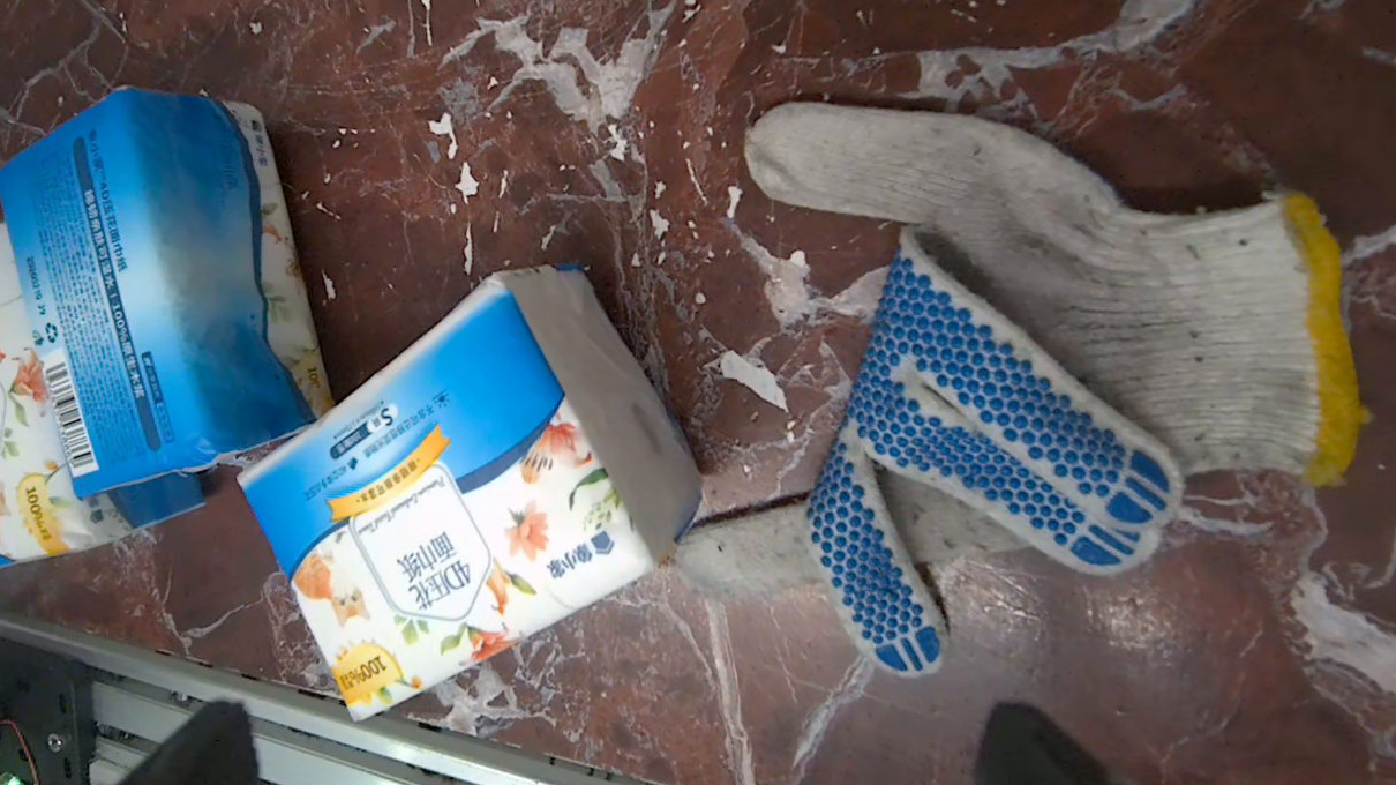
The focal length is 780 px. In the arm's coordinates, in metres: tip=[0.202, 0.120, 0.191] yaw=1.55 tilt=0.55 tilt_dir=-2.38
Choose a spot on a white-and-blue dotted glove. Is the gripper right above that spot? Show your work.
White-and-blue dotted glove: pixel (970, 415)
Spot straight below the gripper: (833, 410)
Error right in the picture ≈ 0.042 m
Error up in the picture ≈ 0.009 m
Picture right, in the arm's axes = (cos(yaw), sin(yaw)) = (cos(1.55), sin(1.55)) = (0.021, 1.000)
Picture up, in the arm's axes = (-sin(yaw), cos(yaw)) = (-1.000, 0.021)
Move = error right × picture right + error up × picture up = 0.042 × (0.021, 1.000) + 0.009 × (-1.000, 0.021) = (-0.008, 0.042) m
New position = tip + move = (0.202, 0.120) + (-0.008, 0.042) = (0.194, 0.162) m
Length of the move = √((-0.008)² + 0.042²) = 0.043 m
Lined up (within 0.02 m)? 0.043 ≥ 0.02, so no
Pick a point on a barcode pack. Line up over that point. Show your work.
Barcode pack: pixel (109, 333)
Spot straight below the gripper: (833, 410)
Error right in the picture ≈ -0.253 m
Error up in the picture ≈ 0.020 m
Picture right, in the arm's axes = (cos(yaw), sin(yaw)) = (cos(1.55), sin(1.55)) = (0.021, 1.000)
Picture up, in the arm's axes = (-sin(yaw), cos(yaw)) = (-1.000, 0.021)
Move = error right × picture right + error up × picture up = -0.253 × (0.021, 1.000) + 0.020 × (-1.000, 0.021) = (-0.025, -0.253) m
New position = tip + move = (0.202, 0.120) + (-0.025, -0.253) = (0.177, -0.133) m
Length of the move = √((-0.025)² + (-0.253)²) = 0.254 m
Lined up before the move (within 0.02 m)? 0.254 ≥ 0.02, so no
